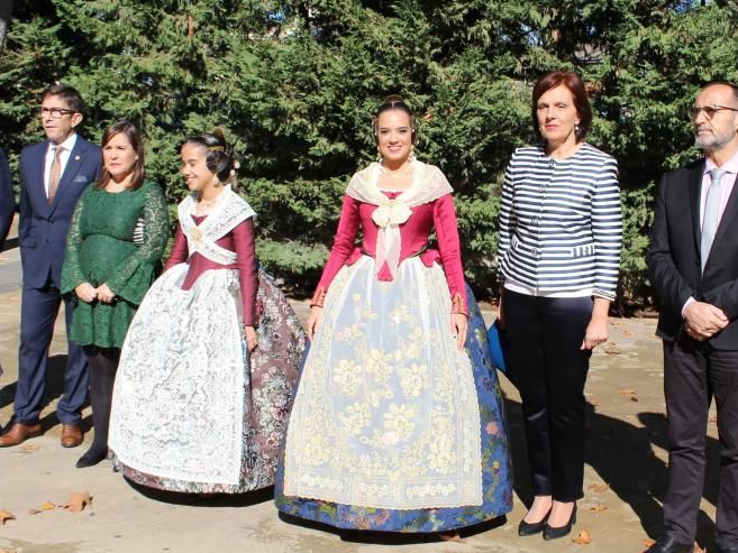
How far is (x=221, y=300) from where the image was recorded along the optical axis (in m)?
4.64

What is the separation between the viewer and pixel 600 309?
3.88 meters

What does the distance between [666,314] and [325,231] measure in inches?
265

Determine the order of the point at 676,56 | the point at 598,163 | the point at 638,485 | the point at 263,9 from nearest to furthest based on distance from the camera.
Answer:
the point at 598,163
the point at 638,485
the point at 676,56
the point at 263,9

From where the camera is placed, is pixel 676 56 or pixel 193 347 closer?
pixel 193 347

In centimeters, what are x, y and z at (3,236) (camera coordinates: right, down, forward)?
(-211, -23, 578)

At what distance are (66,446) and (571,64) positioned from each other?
6.10 meters

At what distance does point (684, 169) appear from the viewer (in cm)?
382

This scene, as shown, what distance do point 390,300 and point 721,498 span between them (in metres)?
1.55

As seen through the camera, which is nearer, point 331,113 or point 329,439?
point 329,439

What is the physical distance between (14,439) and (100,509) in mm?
1325

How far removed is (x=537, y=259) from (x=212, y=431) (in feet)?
5.50

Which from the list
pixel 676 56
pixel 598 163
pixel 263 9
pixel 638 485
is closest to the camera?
pixel 598 163

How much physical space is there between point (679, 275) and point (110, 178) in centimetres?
302

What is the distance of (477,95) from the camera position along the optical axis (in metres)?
9.27

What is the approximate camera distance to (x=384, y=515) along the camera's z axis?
157 inches

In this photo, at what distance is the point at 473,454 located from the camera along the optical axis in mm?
4029

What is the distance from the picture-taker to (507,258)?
418 centimetres

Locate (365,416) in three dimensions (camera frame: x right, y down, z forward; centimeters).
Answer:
(-1, 58, 402)

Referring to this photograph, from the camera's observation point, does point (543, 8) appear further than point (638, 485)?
Yes

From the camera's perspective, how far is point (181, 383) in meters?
4.55

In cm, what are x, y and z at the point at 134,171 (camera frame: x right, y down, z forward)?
(-123, -56, 523)

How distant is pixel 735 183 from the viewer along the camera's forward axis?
11.9 feet
